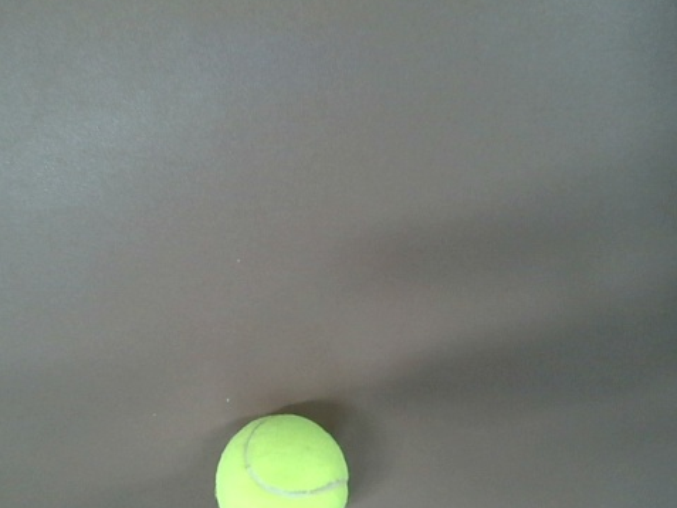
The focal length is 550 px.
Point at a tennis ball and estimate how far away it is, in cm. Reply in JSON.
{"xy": [283, 468], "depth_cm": 23.6}
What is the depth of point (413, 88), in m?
0.251
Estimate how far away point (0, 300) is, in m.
0.282
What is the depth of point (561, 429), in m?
0.293
